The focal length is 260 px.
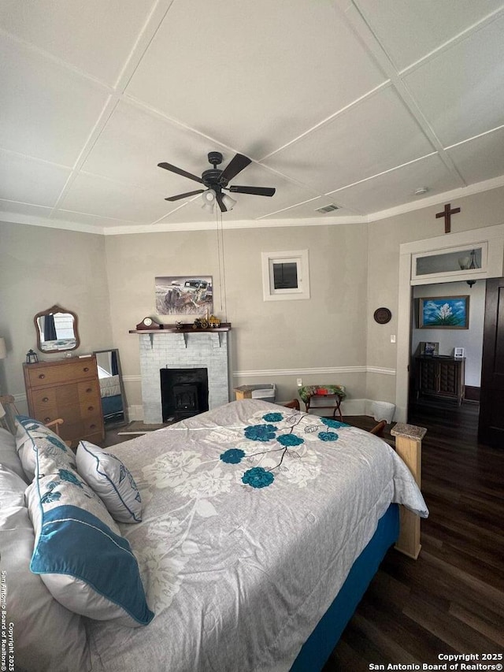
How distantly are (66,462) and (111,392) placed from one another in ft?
9.42

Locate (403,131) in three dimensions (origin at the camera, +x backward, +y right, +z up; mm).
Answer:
(-1929, 1141, 1541)

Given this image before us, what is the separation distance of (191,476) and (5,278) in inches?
136

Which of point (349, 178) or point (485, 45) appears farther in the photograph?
point (349, 178)

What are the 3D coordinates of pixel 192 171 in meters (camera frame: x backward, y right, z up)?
(-2.38, -0.55, 1.53)

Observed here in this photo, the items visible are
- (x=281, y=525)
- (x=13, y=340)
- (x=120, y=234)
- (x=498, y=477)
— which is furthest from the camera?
(x=120, y=234)

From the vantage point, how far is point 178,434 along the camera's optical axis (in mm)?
1949

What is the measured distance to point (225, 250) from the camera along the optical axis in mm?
3854

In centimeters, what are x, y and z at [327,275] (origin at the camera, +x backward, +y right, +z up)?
(-383, 112, 91)

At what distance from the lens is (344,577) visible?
3.92ft

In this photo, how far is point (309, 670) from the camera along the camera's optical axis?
106 cm

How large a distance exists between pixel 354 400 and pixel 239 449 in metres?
2.82

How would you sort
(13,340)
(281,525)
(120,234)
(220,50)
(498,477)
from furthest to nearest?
1. (120,234)
2. (13,340)
3. (498,477)
4. (220,50)
5. (281,525)

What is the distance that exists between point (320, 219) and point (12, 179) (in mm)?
3529

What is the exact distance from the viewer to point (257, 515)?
115cm

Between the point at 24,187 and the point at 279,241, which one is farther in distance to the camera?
the point at 279,241

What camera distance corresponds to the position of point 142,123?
5.81 ft

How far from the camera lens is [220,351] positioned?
3900 mm

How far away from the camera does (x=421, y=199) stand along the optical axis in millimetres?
3225

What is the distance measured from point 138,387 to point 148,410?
409 mm

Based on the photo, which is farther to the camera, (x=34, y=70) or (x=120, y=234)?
(x=120, y=234)

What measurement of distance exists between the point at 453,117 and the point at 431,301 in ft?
11.9

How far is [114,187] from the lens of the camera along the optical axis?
2686 mm
